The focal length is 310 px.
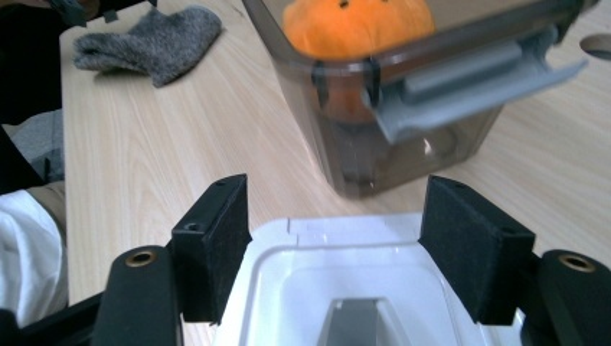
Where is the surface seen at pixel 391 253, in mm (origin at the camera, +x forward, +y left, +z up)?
(208, -57, -53)

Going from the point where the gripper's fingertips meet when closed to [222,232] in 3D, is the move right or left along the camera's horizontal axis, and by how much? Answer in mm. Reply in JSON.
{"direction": "left", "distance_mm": 29}

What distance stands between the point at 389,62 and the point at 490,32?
0.043 metres

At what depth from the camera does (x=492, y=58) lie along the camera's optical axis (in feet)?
0.443

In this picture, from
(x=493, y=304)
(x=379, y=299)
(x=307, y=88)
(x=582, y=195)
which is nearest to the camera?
(x=493, y=304)

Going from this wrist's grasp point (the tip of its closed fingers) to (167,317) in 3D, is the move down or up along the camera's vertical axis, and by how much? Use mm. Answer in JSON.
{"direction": "down", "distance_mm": 17}

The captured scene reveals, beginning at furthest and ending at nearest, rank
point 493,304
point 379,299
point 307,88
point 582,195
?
point 582,195 → point 379,299 → point 307,88 → point 493,304

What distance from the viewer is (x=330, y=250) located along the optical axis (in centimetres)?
20.9

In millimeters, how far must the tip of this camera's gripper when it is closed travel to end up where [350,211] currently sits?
126

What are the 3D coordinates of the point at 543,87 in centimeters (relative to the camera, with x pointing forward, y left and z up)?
(13.5, -10.4, 3.7)

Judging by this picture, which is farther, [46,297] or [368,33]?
[46,297]

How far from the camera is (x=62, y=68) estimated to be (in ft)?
1.455

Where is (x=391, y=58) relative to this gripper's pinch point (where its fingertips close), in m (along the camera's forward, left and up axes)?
(0.009, -0.025, 0.051)

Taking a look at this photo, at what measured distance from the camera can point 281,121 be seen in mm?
306

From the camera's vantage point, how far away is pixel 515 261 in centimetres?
6.8

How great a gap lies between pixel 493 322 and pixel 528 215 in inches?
6.81

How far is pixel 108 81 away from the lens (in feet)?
1.321

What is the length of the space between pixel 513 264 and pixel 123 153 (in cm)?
33.7

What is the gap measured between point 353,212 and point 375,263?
42mm

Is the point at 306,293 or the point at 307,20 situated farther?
the point at 307,20

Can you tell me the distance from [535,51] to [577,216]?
0.130m

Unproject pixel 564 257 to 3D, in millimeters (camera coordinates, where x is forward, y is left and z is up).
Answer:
(65, -54, -18)

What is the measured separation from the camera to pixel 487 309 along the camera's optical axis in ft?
0.239

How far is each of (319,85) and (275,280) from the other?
131 millimetres

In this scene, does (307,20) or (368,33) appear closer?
(368,33)

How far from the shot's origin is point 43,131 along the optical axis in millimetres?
1483

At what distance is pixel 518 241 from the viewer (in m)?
0.066
